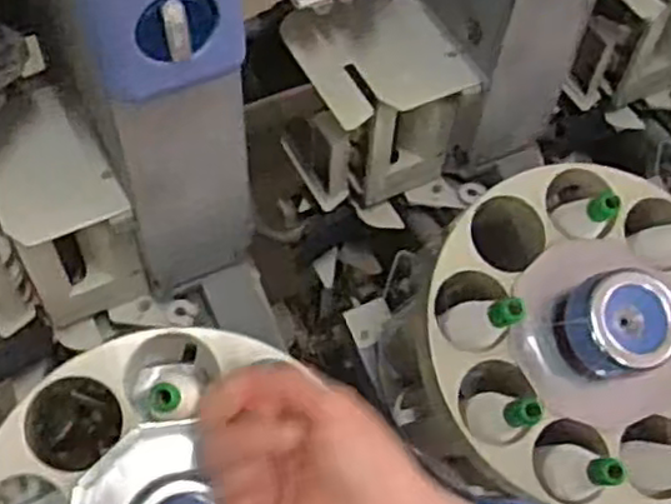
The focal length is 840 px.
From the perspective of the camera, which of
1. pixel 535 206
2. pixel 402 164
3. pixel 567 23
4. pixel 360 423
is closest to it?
pixel 360 423

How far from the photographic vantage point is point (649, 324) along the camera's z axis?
563 millimetres

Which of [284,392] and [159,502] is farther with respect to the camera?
[159,502]

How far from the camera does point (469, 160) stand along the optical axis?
816 millimetres

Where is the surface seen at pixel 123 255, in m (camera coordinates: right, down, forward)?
(-0.183, 0.003, 0.724)

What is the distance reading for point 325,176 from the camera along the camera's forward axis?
0.81 m

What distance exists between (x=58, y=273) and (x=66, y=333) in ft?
0.28

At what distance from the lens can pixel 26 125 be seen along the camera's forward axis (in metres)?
0.67

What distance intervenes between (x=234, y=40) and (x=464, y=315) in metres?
0.24

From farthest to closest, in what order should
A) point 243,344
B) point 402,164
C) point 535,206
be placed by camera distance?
point 402,164, point 535,206, point 243,344

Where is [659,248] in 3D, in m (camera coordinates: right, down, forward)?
(0.245, -0.003, 0.638)

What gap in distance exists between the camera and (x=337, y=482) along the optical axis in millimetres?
386

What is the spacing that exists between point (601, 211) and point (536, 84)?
0.20 metres

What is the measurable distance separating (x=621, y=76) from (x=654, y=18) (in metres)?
0.08

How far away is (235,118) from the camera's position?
1.913 feet

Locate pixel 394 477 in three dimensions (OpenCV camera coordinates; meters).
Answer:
(0.027, 0.103, 0.386)

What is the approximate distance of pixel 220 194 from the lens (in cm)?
62.9

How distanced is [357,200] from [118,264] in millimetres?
247

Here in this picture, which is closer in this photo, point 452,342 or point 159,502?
point 159,502

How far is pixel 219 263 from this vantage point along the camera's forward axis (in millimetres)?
702

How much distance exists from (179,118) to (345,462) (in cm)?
27.5

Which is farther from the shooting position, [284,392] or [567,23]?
[567,23]

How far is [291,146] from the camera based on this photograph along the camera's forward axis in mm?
866
